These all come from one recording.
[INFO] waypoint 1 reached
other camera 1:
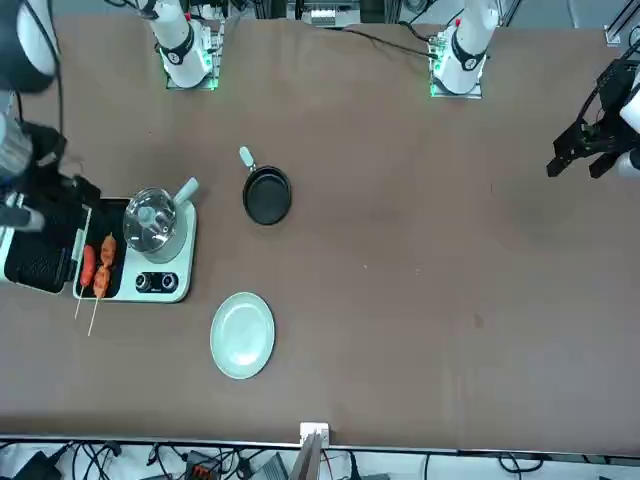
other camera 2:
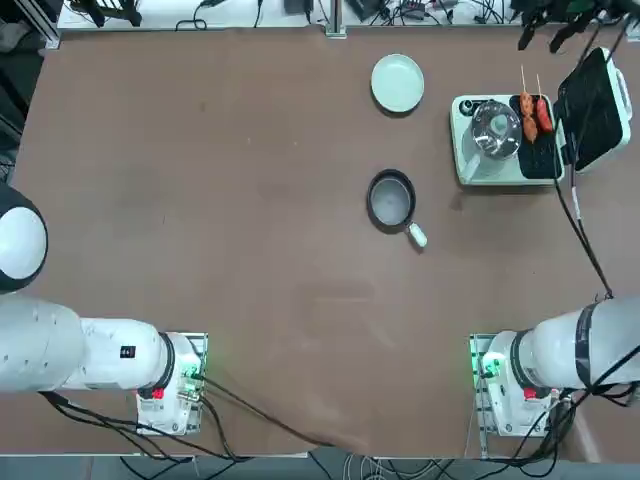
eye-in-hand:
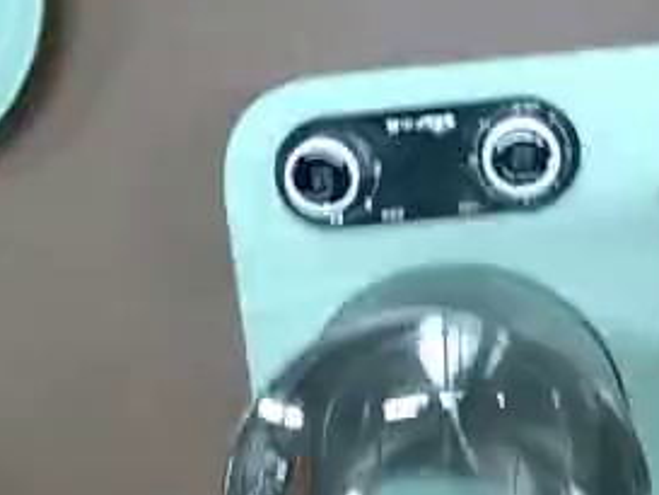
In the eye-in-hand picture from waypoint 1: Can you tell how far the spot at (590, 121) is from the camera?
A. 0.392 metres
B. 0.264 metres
A.

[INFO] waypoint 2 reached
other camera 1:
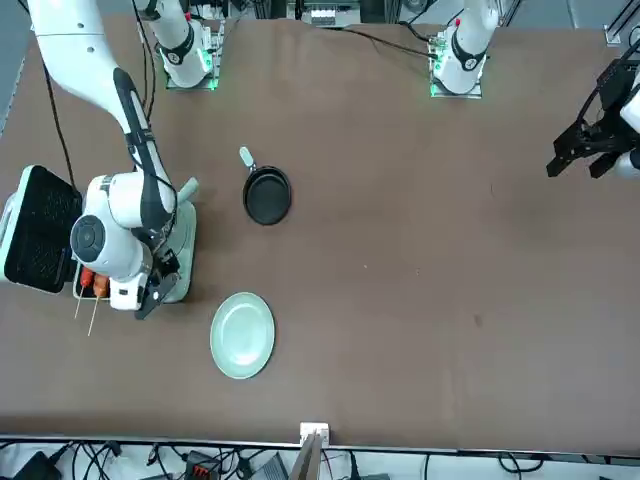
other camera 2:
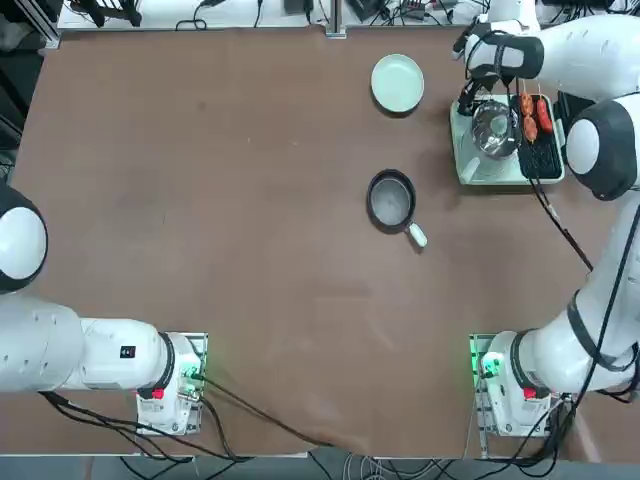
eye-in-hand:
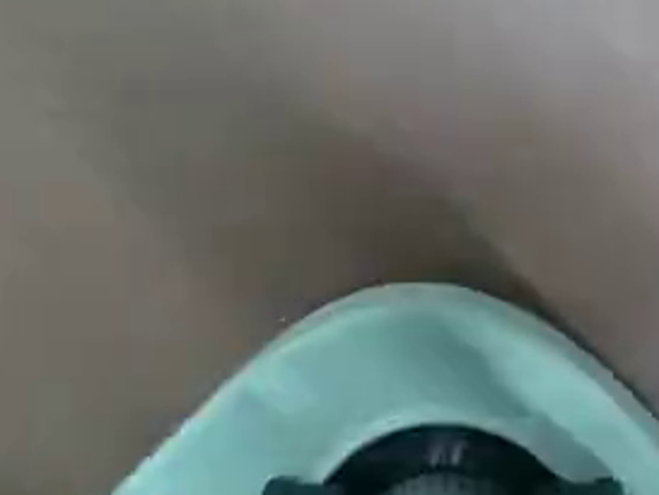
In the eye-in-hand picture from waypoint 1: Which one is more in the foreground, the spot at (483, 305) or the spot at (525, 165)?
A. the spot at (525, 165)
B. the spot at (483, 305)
B.

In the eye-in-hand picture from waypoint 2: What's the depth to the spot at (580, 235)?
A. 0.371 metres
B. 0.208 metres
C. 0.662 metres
B.

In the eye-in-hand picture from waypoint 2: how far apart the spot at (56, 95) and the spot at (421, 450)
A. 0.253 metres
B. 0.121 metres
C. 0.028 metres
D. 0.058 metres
B.

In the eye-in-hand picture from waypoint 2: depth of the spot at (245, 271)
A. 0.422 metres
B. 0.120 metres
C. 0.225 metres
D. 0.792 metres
C.

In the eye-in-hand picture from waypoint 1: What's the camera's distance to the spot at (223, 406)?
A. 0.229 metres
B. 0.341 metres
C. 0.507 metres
C.

